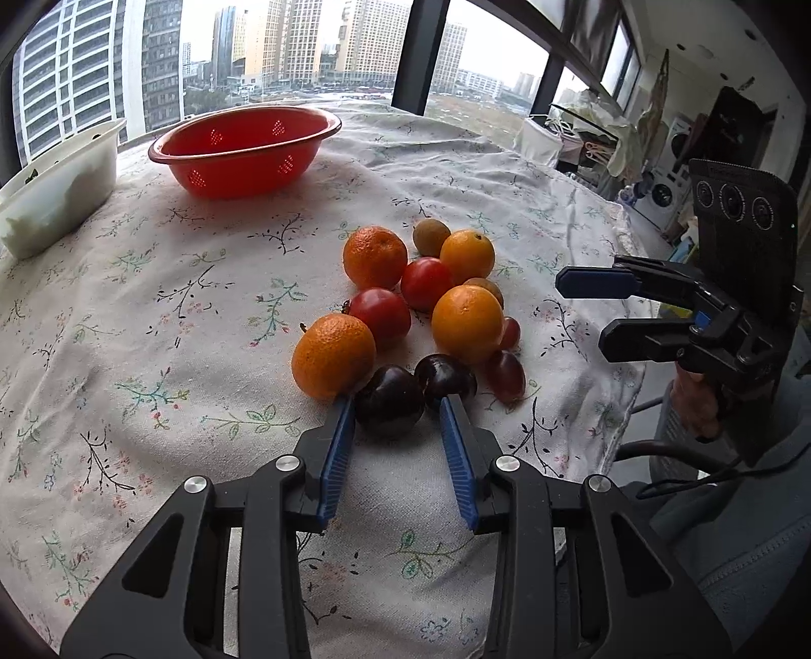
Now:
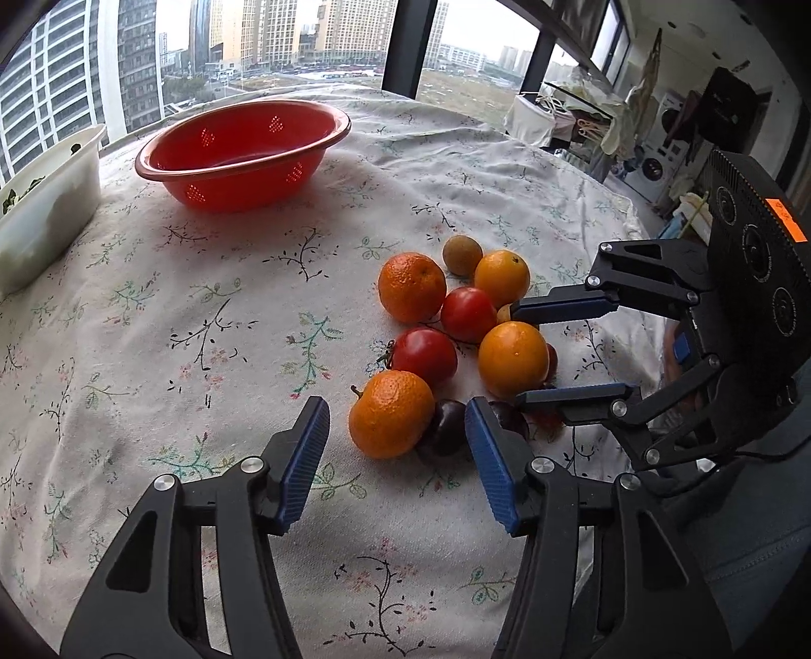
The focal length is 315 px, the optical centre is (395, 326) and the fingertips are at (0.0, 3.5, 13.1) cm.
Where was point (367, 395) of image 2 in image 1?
[309, 330]
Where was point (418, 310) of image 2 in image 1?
[377, 277]
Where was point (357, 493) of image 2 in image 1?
[291, 432]
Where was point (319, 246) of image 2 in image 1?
[300, 227]
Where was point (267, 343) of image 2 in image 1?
[238, 300]
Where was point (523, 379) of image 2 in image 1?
[472, 336]
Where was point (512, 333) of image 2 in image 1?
[465, 293]
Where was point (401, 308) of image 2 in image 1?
[359, 273]
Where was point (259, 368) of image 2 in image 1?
[226, 319]
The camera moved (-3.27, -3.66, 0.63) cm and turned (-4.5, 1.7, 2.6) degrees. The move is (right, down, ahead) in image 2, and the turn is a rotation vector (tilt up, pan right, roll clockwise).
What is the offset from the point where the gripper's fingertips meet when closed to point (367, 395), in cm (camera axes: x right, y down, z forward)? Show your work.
Same point in image 1: (309, 330)
Lens distortion: small
Corrected for the turn = (309, 330) rotated by (4.5, -1.7, -2.6) degrees = (298, 309)
Disparity in y = 309 − 395 = -86 px
Pixels from centre = 309 − 326 = -17 px
Depth = (focal length × move down − pixels from centre × move ahead) / disparity = (315 × (-3.66) − (-17) × 0.63) / (-86) = (-1152.9 − (-10.71)) / (-86) = -1142.19 / (-86) = 13.3 cm
Right of the camera = (x − centre x) × depth / focal length = (367 − 395) × 13.3 / 315 = -1.2 cm
Down from the camera = (y − centre y) × depth / focal length = (395 − 326) × 13.3 / 315 = 2.9 cm
Offset = (right, down, depth) − fingertips = (-1.2, 2.9, 13.3) − (0.0, 3.5, 13.1) = (-1.2, -0.6, 0.2) cm
If I closed now, would that point be between the fingertips? yes
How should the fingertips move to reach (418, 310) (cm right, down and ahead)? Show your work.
Same point in image 1: (377, 277)
Lens distortion: small
Corrected for the turn = (377, 277) rotated by (4.5, -1.7, -2.6) degrees = (364, 252)
Disparity in y = 252 − 310 = -58 px
Pixels from centre = 252 − 326 = -74 px
Depth = (focal length × move down − pixels from centre × move ahead) / disparity = (315 × (-3.66) − (-74) × 0.63) / (-58) = (-1152.9 − (-46.62)) / (-58) = -1106.28 / (-58) = 19.1 cm
Right of the camera = (x − centre x) × depth / focal length = (418 − 395) × 19.1 / 315 = 1.4 cm
Down from the camera = (y − centre y) × depth / focal length = (310 − 326) × 19.1 / 315 = -1.0 cm
Offset = (right, down, depth) − fingertips = (1.4, -1.0, 19.1) − (0.0, 3.5, 13.1) = (1.4, -4.5, 6.0) cm
If I closed now, would that point be between the fingertips? no
